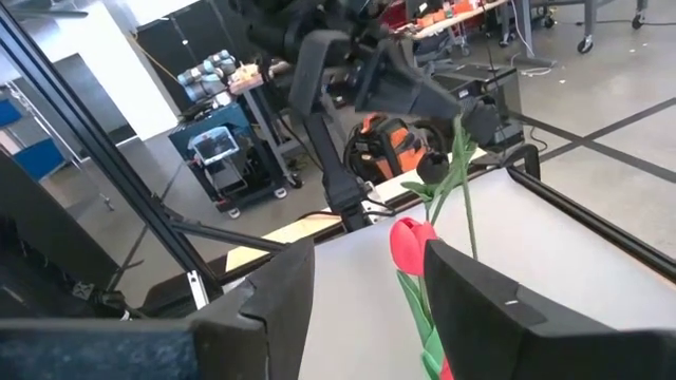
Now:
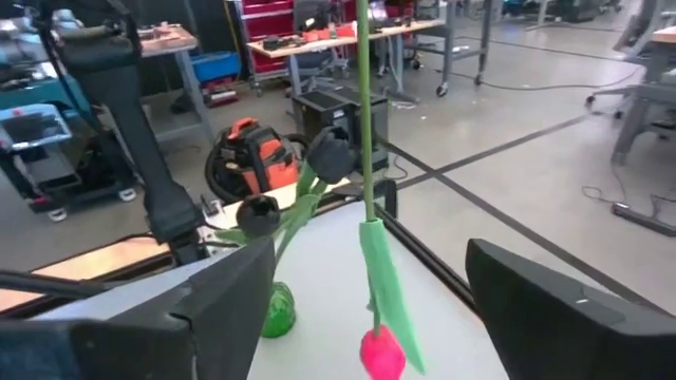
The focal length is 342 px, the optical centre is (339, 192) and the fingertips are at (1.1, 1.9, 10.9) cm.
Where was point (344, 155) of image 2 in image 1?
[493, 118]
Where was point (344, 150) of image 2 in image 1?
[493, 114]
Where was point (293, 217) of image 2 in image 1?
[447, 180]
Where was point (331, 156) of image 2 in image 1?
[482, 120]
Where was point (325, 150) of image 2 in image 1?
[477, 115]
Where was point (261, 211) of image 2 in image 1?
[437, 161]
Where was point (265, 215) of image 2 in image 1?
[440, 164]
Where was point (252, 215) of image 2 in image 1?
[431, 165]
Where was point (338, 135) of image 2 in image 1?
[486, 102]
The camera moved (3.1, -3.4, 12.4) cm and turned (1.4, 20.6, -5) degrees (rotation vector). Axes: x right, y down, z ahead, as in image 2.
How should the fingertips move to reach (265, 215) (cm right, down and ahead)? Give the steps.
In image 1: (440, 164)
Lens distortion: small
Corrected for the turn = (440, 164) rotated by (-1.4, -20.6, 5) degrees = (316, 177)
Disparity in x = 316 - 265 = 51 px
Pixels from centre = 316 - 339 = -23 px
Depth = (focal length * move right - pixels from centre * move ahead) / disparity = (342 * 3.1 - (-23) * 12.4) / 51 = (1060.2 - (-285.2)) / 51 = 1345.4 / 51 = 26.4 cm
Right of the camera = (x - centre x) * depth / focal length = (265 - 339) * 26.4 / 342 = -5.7 cm
Down from the camera = (y - centre y) * depth / focal length = (215 - 192) * 26.4 / 342 = 1.8 cm
From the fingertips = (right, down, depth) - fingertips = (-5.7, 1.8, 26.4) - (1.1, 1.9, 10.9) = (-6.8, -0.1, 15.5) cm
Between the fingers? no
